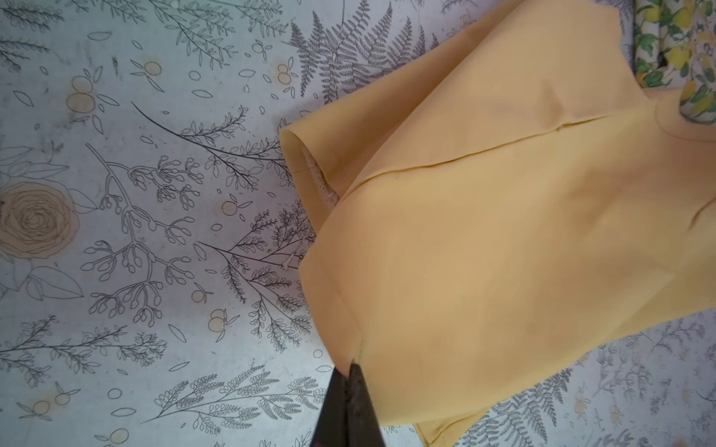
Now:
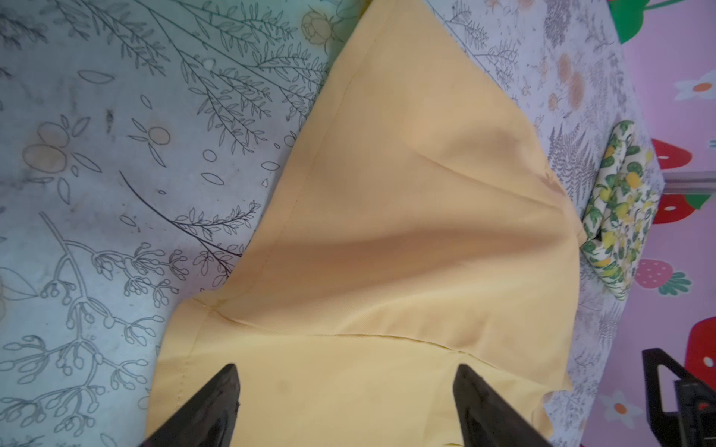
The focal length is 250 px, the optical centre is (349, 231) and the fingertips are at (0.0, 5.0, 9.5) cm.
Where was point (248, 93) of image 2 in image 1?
[211, 17]
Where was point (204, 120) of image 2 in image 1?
[183, 48]
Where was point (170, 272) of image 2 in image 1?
[189, 178]
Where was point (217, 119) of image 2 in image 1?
[193, 45]
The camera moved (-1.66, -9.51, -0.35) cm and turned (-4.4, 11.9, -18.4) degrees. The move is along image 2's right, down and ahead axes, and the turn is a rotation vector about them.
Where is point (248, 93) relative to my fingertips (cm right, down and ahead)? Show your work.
Same point in image 1: (211, 17)
Lens distortion: small
With the camera's turn undone = (211, 17) rotated by (4.4, -11.9, 18.4) degrees = (219, -100)
Disparity in y = -100 - 93 = -193 px
Pixels from centre = -100 - 231 = -331 px
Depth = (focal length × move down - pixels from centre × move ahead) / disparity = (250 × (-9.51) - (-331) × (-0.35)) / (-193) = (-2377.5 - 115.85) / (-193) = -2493.35 / (-193) = 12.9 cm
Right of the camera ≈ -5.2 cm
Down from the camera ≈ -6.7 cm
From the fingertips = (right, down, depth) - fingertips = (-5.2, -6.7, 12.9) - (0.0, 5.0, 9.5) = (-5.2, -11.7, 3.4) cm
Between the fingers? no
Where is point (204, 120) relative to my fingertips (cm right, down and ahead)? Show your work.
Same point in image 1: (183, 48)
Lens distortion: small
With the camera's turn undone = (183, 48) rotated by (4.4, -11.9, 18.4) degrees = (171, -81)
Disparity in y = -81 - 120 = -201 px
Pixels from centre = -81 - 231 = -312 px
Depth = (focal length × move down - pixels from centre × move ahead) / disparity = (250 × (-9.51) - (-312) × (-0.35)) / (-201) = (-2377.5 - 109.2) / (-201) = -2486.7 / (-201) = 12.4 cm
Right of the camera ≈ -7.1 cm
Down from the camera ≈ -5.2 cm
From the fingertips = (right, down, depth) - fingertips = (-7.1, -5.2, 12.4) - (0.0, 5.0, 9.5) = (-7.1, -10.2, 2.9) cm
Between the fingers? no
